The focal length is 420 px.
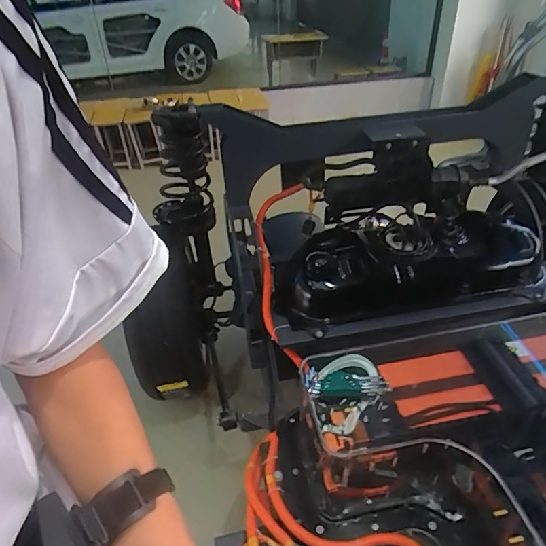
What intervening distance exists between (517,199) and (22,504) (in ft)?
5.094

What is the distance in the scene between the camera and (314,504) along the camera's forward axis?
92.0 centimetres

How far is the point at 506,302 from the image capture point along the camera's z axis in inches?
45.01

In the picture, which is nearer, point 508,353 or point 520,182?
point 508,353

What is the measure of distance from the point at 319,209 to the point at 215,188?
37.1cm

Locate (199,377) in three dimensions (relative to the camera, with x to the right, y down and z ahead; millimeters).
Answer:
(-223, 319, 1293)

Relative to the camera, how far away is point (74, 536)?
12.38 inches

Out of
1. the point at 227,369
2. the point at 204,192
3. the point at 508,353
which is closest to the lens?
the point at 508,353

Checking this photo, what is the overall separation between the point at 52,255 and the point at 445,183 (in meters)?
1.174

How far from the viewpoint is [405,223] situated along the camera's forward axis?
1243 millimetres

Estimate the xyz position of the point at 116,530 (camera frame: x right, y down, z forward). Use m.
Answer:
(-0.119, 0.196, 0.321)

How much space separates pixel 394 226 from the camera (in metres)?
1.213

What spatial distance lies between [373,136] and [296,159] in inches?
9.04

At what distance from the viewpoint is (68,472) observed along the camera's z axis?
0.344m

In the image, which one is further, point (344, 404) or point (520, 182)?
point (520, 182)

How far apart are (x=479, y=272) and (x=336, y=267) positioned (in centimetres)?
39.9

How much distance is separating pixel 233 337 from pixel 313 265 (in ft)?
1.981

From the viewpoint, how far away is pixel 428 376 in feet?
2.974

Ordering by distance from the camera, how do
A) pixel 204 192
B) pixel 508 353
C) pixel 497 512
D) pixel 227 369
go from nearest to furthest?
pixel 497 512, pixel 508 353, pixel 204 192, pixel 227 369

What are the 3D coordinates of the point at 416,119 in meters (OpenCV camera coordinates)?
(0.414, -0.442, 1.218)

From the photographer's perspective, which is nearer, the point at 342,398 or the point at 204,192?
the point at 342,398

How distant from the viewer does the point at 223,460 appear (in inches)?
54.86

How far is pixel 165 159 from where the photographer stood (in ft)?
3.989
